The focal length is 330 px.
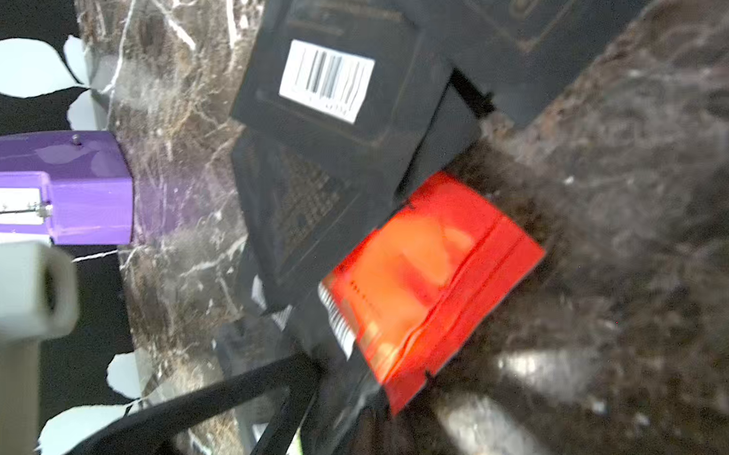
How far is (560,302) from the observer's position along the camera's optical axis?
8.2 cm

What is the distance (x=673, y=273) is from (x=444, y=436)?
0.083m

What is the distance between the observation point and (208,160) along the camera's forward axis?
0.223 meters

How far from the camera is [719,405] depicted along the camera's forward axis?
0.063 m

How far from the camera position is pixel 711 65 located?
59 mm

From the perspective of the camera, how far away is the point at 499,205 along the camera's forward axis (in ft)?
0.295

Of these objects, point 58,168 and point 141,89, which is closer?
point 141,89

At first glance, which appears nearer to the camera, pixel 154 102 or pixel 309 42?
pixel 309 42

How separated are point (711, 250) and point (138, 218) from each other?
17.29 inches

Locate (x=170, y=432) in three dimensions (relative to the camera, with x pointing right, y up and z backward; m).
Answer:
(-0.064, -0.063, -0.112)

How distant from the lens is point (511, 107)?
6.8 centimetres

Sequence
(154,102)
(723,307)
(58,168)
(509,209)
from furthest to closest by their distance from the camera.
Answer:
(58,168) > (154,102) > (509,209) > (723,307)

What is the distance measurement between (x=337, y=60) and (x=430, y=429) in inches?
4.66

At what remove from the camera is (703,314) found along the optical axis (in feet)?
0.208

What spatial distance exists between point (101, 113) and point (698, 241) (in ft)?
1.839

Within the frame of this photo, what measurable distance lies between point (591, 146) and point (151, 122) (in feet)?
1.095

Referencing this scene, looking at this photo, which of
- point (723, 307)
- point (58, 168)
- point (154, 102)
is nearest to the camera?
point (723, 307)

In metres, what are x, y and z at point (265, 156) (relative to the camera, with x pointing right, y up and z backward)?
(-0.035, 0.023, -0.118)

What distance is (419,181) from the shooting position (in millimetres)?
81

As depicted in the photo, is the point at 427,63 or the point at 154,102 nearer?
the point at 427,63

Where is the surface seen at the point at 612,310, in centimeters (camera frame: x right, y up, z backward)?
(5.8, -1.8, -7.4)

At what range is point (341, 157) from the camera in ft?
0.310
